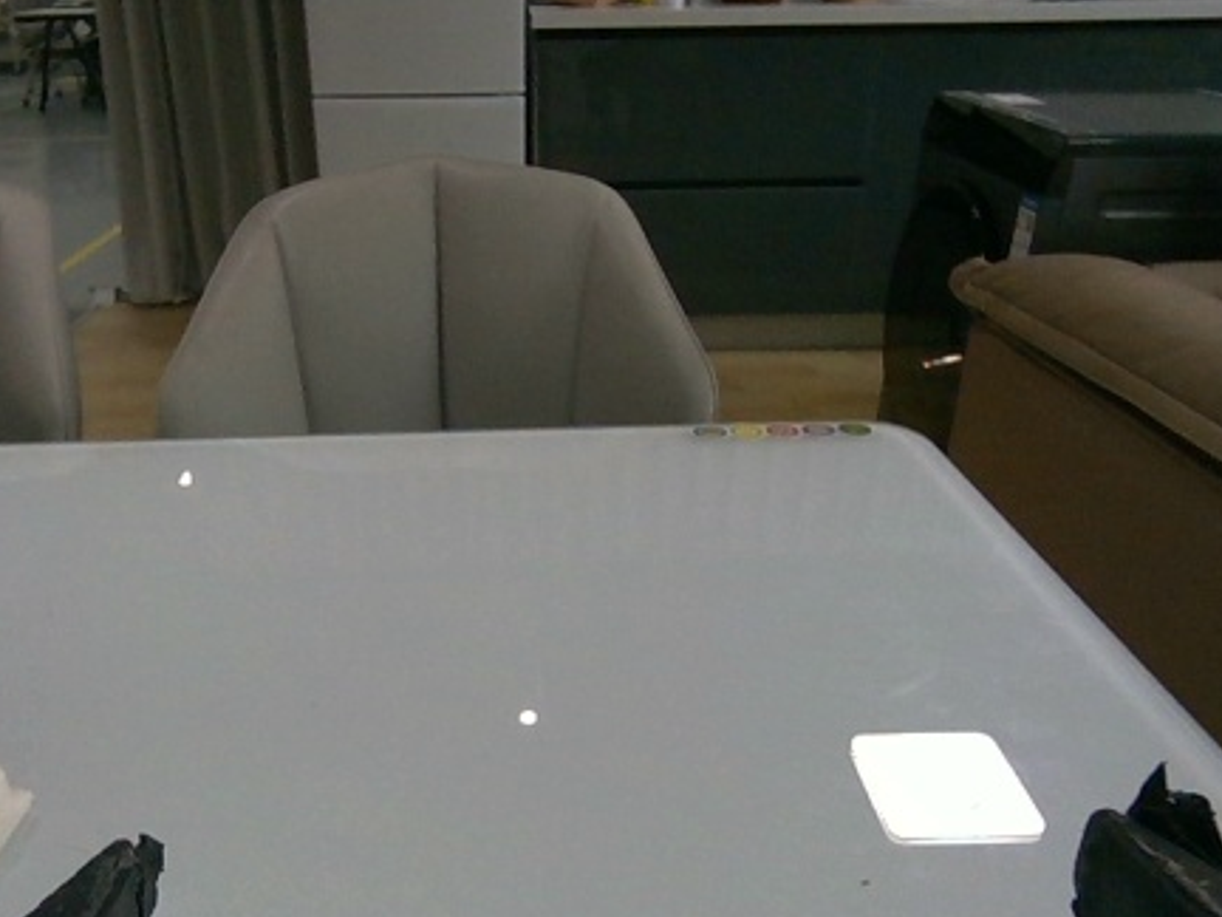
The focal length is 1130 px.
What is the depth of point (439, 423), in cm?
104.4
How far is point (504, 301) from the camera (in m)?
1.01
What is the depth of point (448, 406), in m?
1.04
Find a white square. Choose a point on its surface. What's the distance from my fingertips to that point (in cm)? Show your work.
Where the fingertips would meet: at (562, 849), depth ≈ 10.0 cm
White square: at (940, 788), depth ≈ 51.4 cm
Forward = object depth - fingertip depth = 51.4 - 10.0 = 41.4 cm
Right of the fingertips ≈ 20.6 cm
Down from the fingertips ≈ 6.5 cm
Distance = √(forward² + right² + down²) = √(41.4² + 20.6² + 6.5²) = 46.7 cm
